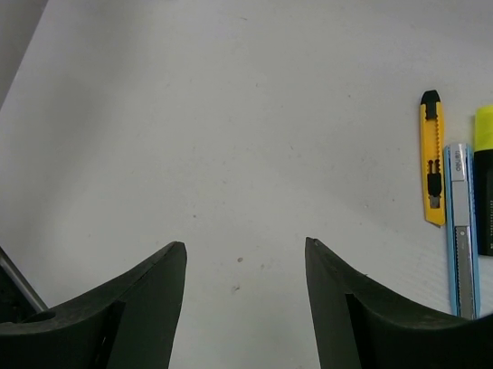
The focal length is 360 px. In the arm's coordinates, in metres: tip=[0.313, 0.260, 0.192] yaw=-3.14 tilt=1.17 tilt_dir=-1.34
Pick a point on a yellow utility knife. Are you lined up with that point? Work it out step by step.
Yellow utility knife: pixel (431, 108)
Spot straight below the gripper: (346, 266)
Error right in the image ~ 0.078 m
Error up in the image ~ 0.113 m
Image right, in the arm's axes = (cos(yaw), sin(yaw)) = (cos(-3.14), sin(-3.14)) = (-1.000, -0.002)
Image up, in the arm's axes = (-sin(yaw), cos(yaw)) = (0.002, -1.000)
Move = error right * image right + error up * image up = 0.078 * (-1.000, -0.002) + 0.113 * (0.002, -1.000) = (-0.078, -0.113) m
Target = tip + move = (0.313, 0.260) + (-0.078, -0.113) = (0.235, 0.147) m
Length of the move = sqrt((-0.078)**2 + (-0.113)**2) = 0.137 m
Lined up (within 0.02 m)? 0.137 >= 0.02, so no
